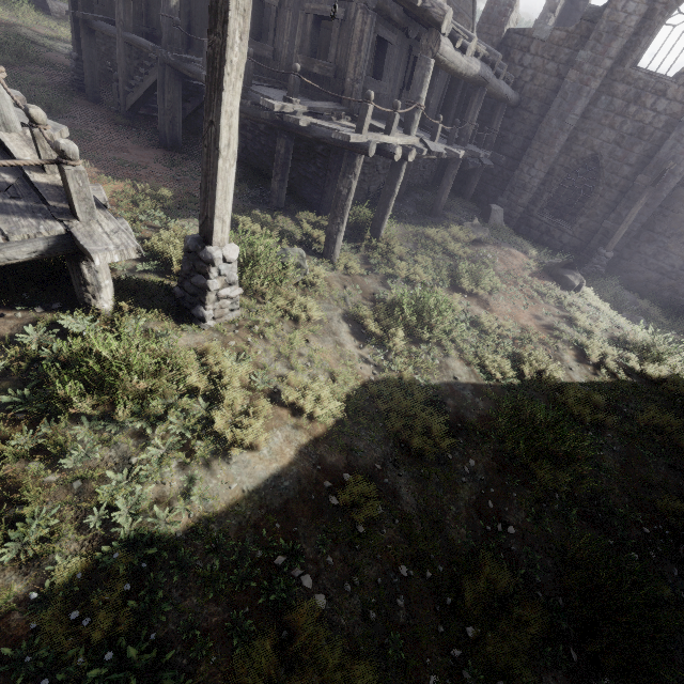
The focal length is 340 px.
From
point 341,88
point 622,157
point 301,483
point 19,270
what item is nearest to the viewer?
point 301,483

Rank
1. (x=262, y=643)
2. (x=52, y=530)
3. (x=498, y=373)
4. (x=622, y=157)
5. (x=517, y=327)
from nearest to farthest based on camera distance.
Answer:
(x=262, y=643)
(x=52, y=530)
(x=498, y=373)
(x=517, y=327)
(x=622, y=157)

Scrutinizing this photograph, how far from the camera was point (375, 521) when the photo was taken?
409 cm

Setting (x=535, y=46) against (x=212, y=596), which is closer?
(x=212, y=596)

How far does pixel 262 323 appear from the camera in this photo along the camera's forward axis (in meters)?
5.71

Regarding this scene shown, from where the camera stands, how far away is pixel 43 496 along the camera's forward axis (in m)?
2.85

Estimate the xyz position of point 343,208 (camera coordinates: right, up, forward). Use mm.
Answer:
(39, 3210, 8250)

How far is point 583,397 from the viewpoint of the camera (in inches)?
281

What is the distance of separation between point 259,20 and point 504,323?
38.5ft

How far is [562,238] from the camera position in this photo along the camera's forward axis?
17.0m

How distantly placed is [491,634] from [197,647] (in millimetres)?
2935

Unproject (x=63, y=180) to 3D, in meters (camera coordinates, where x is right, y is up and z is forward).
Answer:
(-2.98, 1.73, 3.66)

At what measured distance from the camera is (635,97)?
1396 centimetres

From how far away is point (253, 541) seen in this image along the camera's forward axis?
3248mm

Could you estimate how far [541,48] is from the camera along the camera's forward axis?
49.0 ft

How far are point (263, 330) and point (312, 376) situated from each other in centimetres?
110

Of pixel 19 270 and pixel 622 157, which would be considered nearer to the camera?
pixel 19 270

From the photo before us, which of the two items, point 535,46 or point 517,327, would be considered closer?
point 517,327

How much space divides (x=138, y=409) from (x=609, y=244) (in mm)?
18150

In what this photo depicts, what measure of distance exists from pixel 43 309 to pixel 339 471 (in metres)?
4.36

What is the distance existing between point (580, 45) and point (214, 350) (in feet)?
64.3

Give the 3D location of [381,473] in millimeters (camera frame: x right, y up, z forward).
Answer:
(537, -1817, 4707)

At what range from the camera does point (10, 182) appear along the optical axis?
4.11 meters
